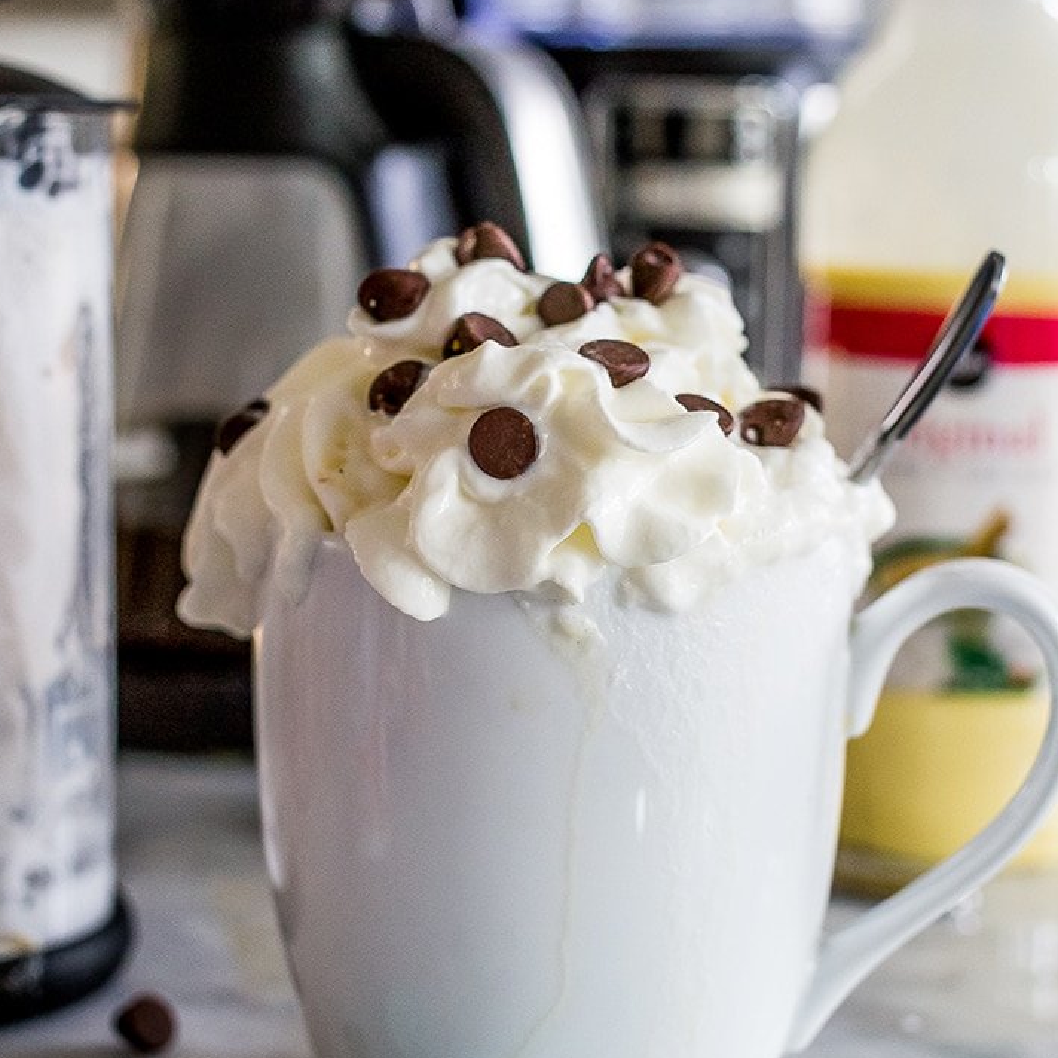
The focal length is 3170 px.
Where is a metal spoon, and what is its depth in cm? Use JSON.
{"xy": [933, 367], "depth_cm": 53.0}
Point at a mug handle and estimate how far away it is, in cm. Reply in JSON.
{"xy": [1009, 820], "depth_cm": 51.5}
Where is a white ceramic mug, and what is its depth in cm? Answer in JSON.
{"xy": [586, 859], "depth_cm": 48.5}
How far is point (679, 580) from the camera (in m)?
0.478
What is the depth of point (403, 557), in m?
0.479
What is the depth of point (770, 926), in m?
0.502
